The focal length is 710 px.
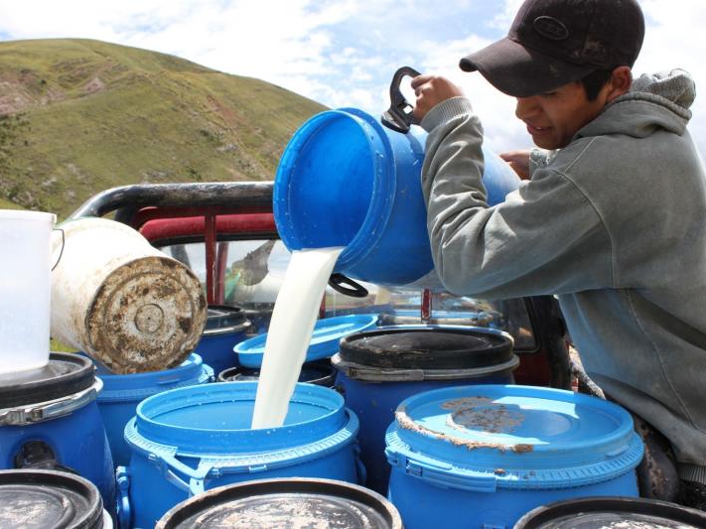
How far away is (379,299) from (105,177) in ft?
212

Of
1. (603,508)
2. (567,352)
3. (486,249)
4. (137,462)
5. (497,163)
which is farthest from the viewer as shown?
(567,352)

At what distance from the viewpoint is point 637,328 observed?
175cm

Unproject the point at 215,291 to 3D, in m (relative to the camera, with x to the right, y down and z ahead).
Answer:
(-0.86, 0.17, 4.47)

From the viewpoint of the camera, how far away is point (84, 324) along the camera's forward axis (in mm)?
2609

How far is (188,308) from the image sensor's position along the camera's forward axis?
2.80 metres

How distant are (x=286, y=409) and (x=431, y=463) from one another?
78 cm

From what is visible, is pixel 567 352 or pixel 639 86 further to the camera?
pixel 567 352

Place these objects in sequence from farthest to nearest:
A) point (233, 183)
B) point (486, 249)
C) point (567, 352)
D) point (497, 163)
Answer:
point (233, 183) → point (567, 352) → point (497, 163) → point (486, 249)

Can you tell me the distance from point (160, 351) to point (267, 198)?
5.11 ft

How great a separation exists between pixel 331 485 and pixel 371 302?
261cm

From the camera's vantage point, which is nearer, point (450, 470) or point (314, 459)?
point (450, 470)

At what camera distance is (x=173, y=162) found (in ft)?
241

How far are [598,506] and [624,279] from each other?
54 centimetres

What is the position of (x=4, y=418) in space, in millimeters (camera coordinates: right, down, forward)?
(-914, 404, 1877)

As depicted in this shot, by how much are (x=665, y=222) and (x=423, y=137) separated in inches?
32.9

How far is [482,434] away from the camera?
166cm

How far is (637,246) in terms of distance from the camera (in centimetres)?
163

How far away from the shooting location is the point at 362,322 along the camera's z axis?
3642 millimetres

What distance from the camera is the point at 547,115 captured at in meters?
1.88

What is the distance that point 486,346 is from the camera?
2347mm

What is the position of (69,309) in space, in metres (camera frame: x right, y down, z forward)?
(-1.08, 0.17, 2.72)

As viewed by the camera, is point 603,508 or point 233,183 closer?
point 603,508
